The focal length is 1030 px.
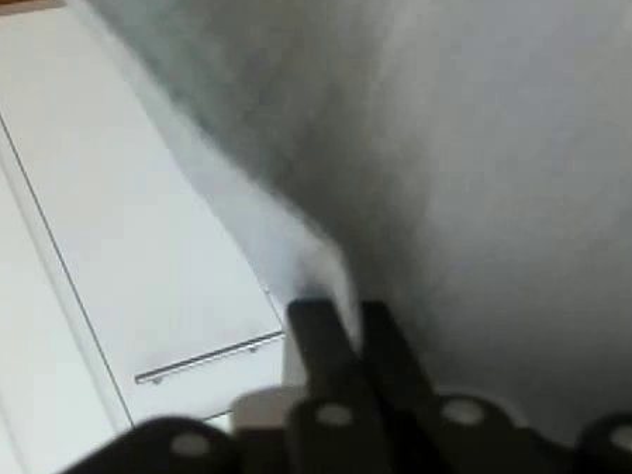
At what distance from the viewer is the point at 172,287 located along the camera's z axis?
1669 mm

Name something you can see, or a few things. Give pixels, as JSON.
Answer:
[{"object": "curtain", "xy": [625, 96]}]

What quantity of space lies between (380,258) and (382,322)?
0.014m

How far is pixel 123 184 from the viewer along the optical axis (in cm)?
175.9

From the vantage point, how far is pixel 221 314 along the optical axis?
5.476 feet

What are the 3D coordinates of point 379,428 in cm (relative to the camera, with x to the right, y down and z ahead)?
(0.7, 2.3, 12.9)

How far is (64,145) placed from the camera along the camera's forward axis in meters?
1.761

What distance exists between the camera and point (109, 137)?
1809 millimetres

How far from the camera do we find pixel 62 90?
5.992ft

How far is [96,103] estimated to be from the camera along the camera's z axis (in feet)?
6.033

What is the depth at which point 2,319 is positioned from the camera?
1.535 metres

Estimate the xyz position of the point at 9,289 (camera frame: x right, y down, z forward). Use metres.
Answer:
(-0.482, 0.082, 1.571)
